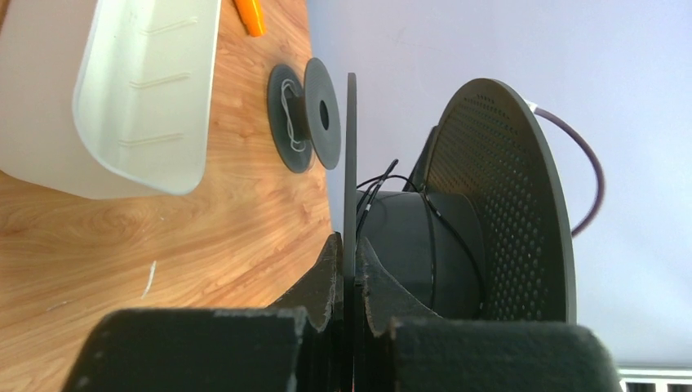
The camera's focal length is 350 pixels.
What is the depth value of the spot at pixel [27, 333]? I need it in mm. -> Approx. 214 millimeters
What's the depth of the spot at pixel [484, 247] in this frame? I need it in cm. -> Approx. 15.9 centimeters
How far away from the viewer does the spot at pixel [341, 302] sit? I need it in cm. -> Approx. 8.3 centimeters
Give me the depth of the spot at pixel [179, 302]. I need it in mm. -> Approx. 340 millimeters
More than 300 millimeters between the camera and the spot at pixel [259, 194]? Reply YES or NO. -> YES
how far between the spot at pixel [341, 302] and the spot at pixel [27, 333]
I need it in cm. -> Approx. 24.3 centimeters
